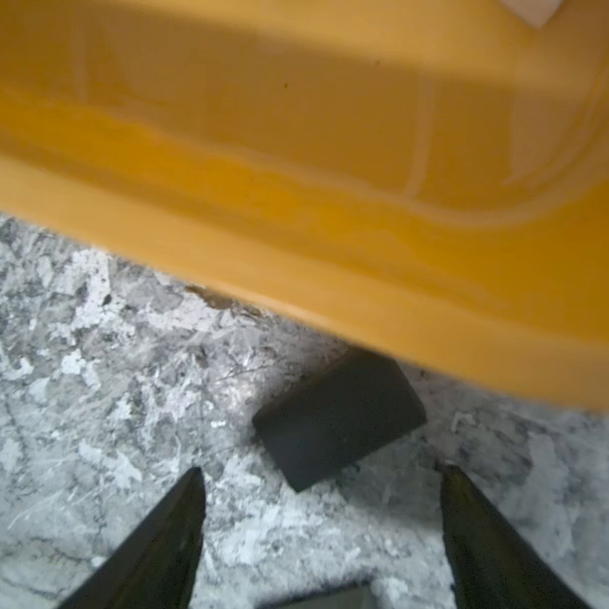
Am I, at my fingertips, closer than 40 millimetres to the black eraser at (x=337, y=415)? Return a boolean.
True
